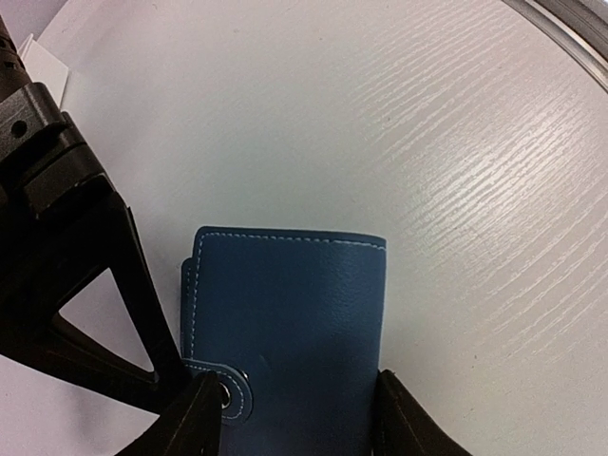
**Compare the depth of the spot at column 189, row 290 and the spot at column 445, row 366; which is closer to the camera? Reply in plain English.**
The nearer one is the spot at column 445, row 366.

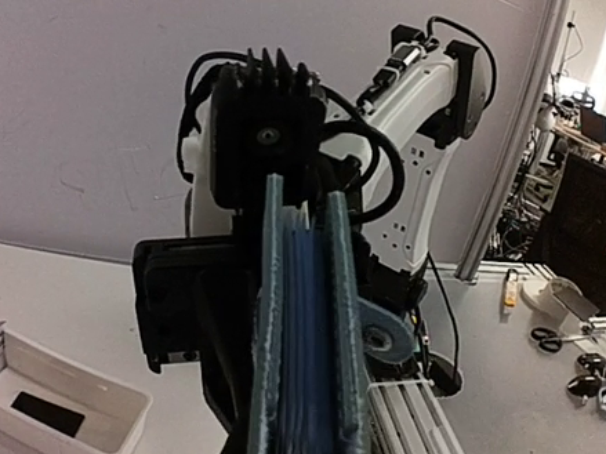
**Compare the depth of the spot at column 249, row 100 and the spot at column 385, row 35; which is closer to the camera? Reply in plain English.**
The nearer one is the spot at column 249, row 100.

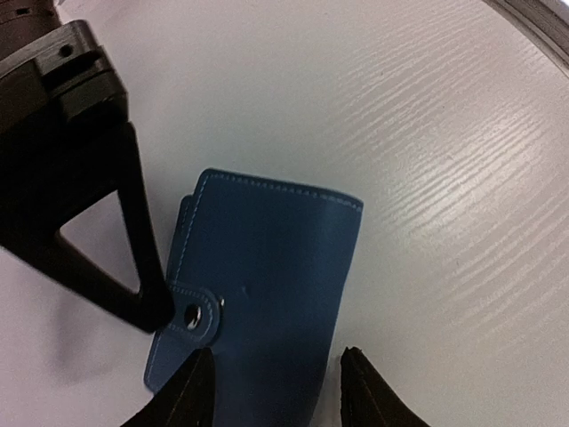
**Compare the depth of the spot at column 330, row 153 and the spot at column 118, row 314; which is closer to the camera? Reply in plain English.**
The nearer one is the spot at column 118, row 314.

